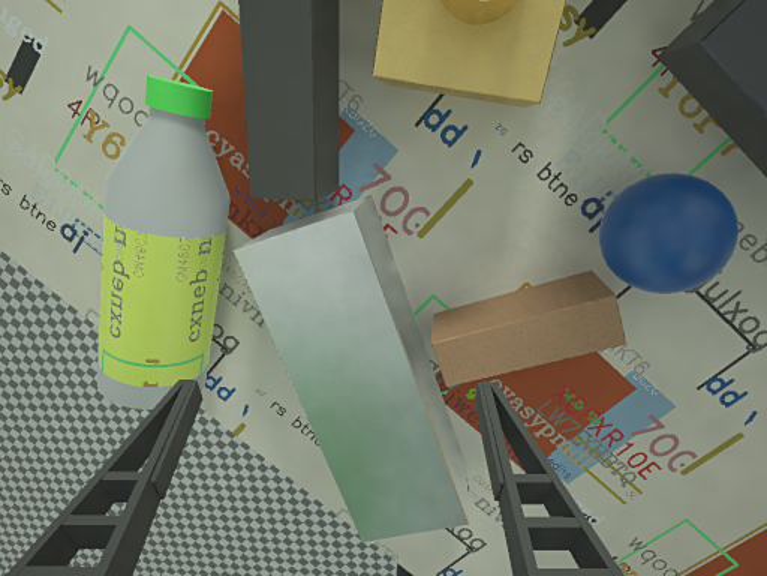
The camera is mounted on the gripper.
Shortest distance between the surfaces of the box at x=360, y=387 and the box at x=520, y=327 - 1.2 cm
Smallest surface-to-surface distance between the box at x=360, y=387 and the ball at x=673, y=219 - 10.5 cm
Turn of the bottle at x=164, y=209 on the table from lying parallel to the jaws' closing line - 77 degrees
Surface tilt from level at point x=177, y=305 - 45 degrees
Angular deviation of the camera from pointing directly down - 20 degrees
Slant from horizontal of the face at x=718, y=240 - 24 degrees
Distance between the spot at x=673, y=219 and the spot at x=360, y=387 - 16.4 cm
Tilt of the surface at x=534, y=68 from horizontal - 0 degrees
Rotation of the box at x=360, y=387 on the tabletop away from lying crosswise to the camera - 71 degrees
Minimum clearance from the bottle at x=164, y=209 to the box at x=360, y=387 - 1.6 cm
